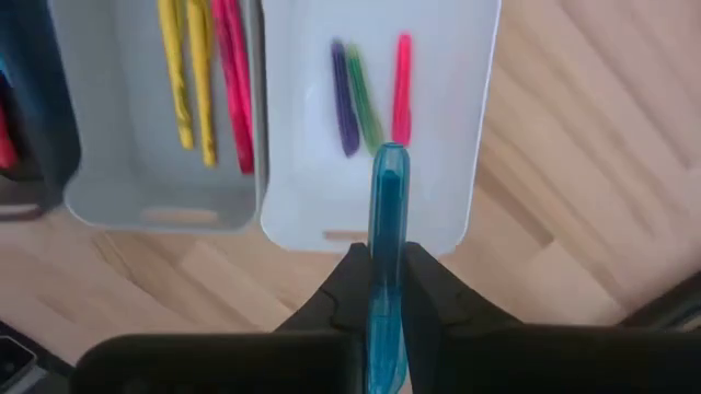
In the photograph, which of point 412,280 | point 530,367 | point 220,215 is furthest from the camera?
point 220,215

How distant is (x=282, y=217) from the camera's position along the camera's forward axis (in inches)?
10.41

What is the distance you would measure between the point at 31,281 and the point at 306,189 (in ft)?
1.030

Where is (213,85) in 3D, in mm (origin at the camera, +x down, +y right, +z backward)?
(-92, -109, -287)

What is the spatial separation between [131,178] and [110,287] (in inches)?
5.41

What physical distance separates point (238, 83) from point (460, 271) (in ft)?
0.847

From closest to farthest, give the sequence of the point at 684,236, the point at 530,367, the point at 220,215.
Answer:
the point at 530,367
the point at 220,215
the point at 684,236

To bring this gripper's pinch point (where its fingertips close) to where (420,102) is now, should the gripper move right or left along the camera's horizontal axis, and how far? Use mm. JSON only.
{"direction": "right", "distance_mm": 47}

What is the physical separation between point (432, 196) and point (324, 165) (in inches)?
3.79

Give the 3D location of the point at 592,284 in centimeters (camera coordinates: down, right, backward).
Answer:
(8.0, 23.2, -33.4)

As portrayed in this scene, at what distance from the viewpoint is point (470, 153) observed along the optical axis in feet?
0.733

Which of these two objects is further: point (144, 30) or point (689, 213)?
point (689, 213)

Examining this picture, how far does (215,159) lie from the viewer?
1.005 feet

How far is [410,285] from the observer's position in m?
0.082

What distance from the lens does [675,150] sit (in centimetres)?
29.1

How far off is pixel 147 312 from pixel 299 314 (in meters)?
0.382

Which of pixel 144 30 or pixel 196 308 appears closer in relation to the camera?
pixel 144 30

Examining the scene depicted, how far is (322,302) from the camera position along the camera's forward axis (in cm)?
6.8

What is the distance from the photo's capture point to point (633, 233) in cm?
31.6

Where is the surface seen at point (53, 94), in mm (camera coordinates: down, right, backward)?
(-71, -199, -238)

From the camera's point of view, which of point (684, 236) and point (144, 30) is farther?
point (684, 236)

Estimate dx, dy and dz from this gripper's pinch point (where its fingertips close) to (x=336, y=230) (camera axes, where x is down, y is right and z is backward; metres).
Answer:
(0.006, -0.019, -0.171)

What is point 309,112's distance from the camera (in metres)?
0.290

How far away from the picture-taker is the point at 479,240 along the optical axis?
326 mm

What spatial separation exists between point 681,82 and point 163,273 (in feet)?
1.582

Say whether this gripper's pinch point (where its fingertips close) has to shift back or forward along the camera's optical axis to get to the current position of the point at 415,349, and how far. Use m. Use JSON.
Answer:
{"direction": "back", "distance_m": 0.029}

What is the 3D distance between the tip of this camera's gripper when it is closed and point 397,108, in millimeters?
200
